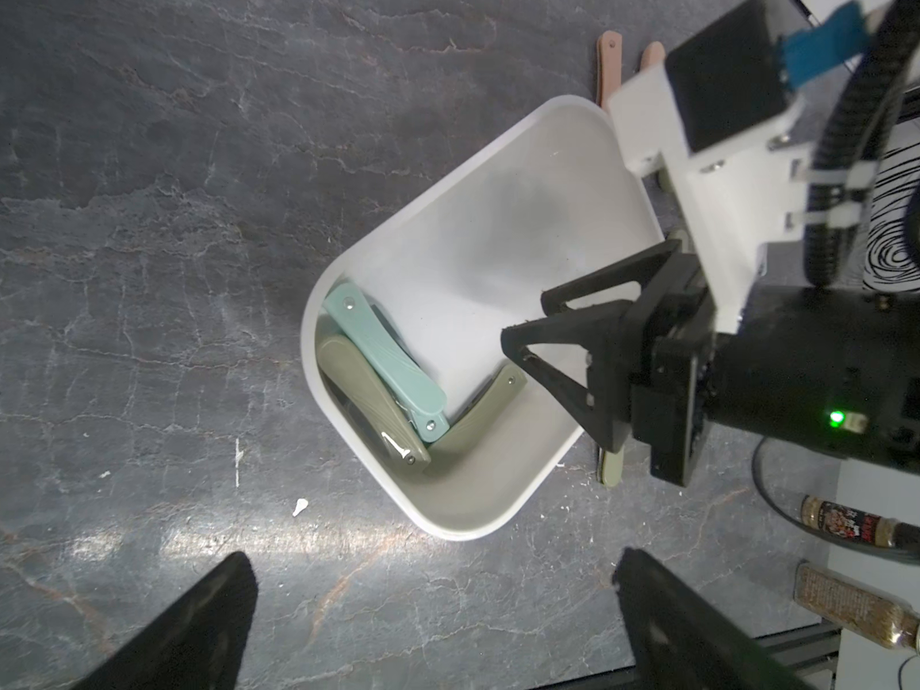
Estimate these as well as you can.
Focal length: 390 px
<question>I'm aiming for the mint fruit knife located at column 386, row 359: left or right from here? Format: JSON</question>
<answer>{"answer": "left"}</answer>
<question>If you want to line up with the olive fruit knife located at column 370, row 406, is it a left or a right move? Format: JSON</question>
<answer>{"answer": "left"}</answer>
<question>What forward advance puts the fingertips level with the mint fruit knife located at column 386, row 359? (Unit: inches) Format: JSON</question>
<answer>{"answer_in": 5.6}</answer>
<question>How much does the wrist need to advance for the fingertips to be even with the olive fruit knife located at column 370, row 406? (Unit: inches) Format: JSON</question>
<answer>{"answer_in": 4.9}</answer>
